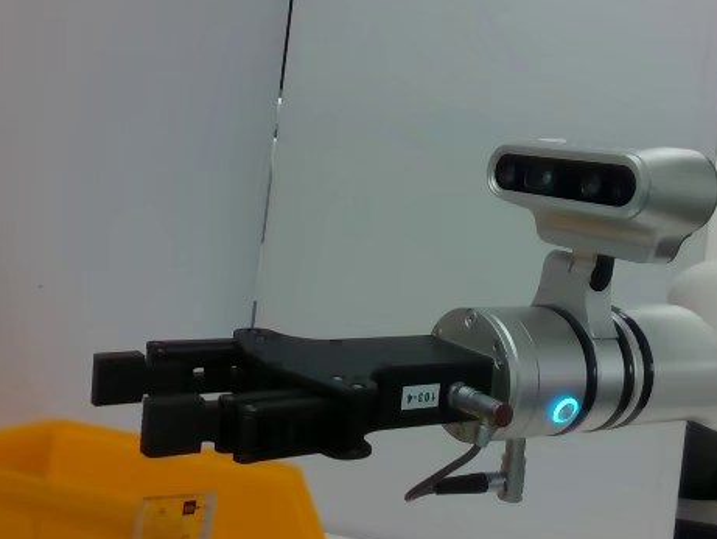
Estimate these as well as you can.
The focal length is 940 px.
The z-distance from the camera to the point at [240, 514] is 58.6 centimetres.
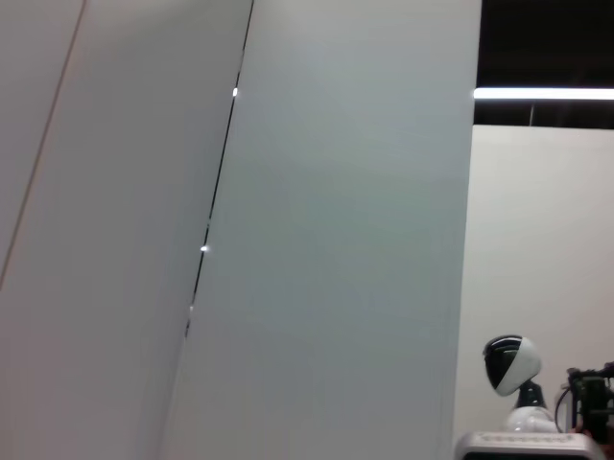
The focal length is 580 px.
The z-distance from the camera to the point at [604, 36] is 368.9 centimetres.
